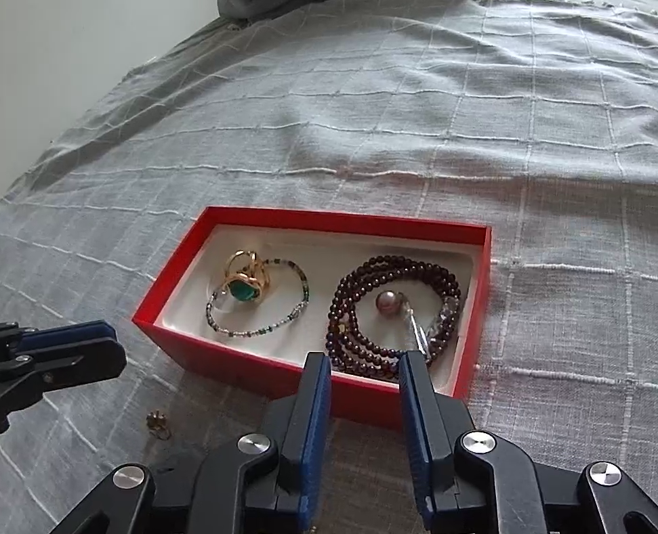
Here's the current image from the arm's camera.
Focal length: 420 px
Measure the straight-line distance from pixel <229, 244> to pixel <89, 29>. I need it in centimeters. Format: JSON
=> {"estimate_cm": 150.1}
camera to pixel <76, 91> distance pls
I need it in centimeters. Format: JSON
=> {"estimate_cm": 121.6}
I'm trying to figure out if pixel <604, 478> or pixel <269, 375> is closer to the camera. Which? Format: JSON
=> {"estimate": "pixel <604, 478>"}
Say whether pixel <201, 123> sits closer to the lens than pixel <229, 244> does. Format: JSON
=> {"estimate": false}
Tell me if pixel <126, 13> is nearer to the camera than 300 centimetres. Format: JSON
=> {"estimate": true}
